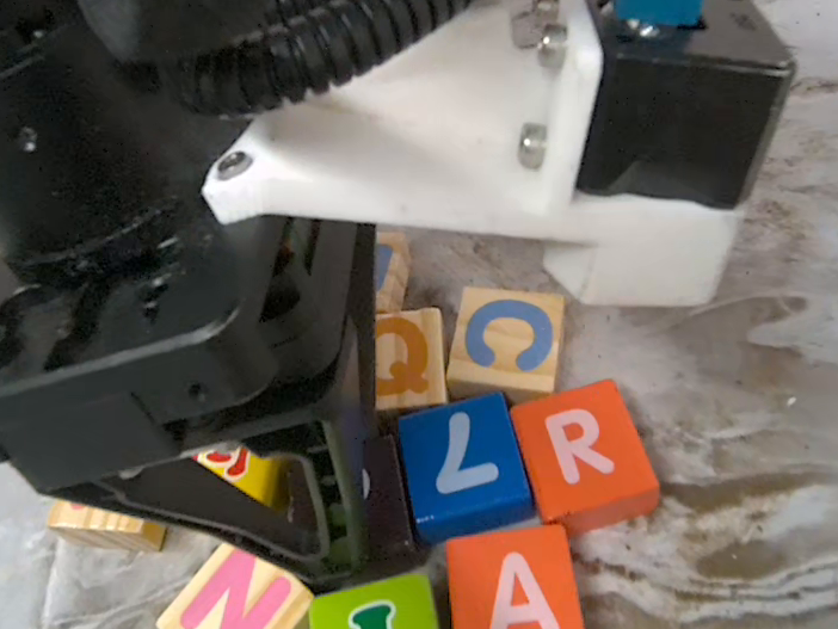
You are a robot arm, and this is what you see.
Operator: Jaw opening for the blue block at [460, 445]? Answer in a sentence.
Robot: The blue block at [460, 445] measures 2.9 centimeters across.
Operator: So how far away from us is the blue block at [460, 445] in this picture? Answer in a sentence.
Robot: From where the picture was taken, the blue block at [460, 445] is about 20.9 centimeters away.
